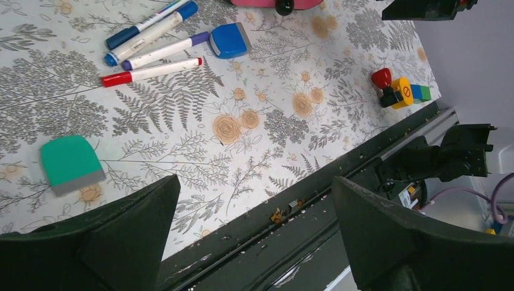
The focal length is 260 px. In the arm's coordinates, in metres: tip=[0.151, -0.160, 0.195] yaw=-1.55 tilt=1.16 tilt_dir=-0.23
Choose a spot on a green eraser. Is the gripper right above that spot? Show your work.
Green eraser: pixel (70, 162)
Where the gripper would land: (176, 193)
Error right in the picture ~ -0.106 m
Error up in the picture ~ 0.026 m
Picture right, in the arm's axes = (cos(yaw), sin(yaw)) = (cos(-1.55), sin(-1.55)) = (0.021, -1.000)
Picture up, in the arm's axes = (-sin(yaw), cos(yaw)) = (1.000, 0.021)
Move = error right * picture right + error up * picture up = -0.106 * (0.021, -1.000) + 0.026 * (1.000, 0.021) = (0.024, 0.107) m
Goal = tip + move = (0.151, -0.160) + (0.024, 0.107) = (0.175, -0.053) m
Length of the move = sqrt(0.024**2 + 0.107**2) = 0.110 m
Lined up (within 0.02 m)? 0.110 >= 0.02, so no
